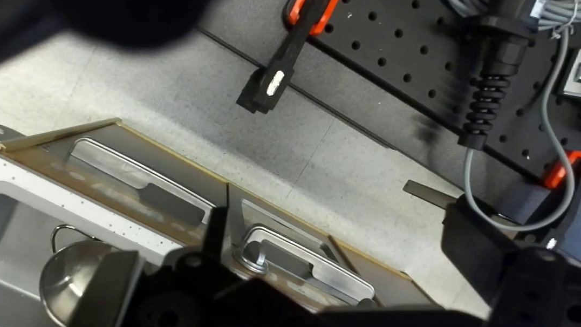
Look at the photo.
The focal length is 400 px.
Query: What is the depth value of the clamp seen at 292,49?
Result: 29.3 cm
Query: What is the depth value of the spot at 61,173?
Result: 49.2 cm
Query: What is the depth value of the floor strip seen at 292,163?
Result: 112.0 cm
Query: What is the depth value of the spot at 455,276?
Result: 125.6 cm
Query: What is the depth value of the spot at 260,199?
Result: 103.6 cm
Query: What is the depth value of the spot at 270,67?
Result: 29.1 cm
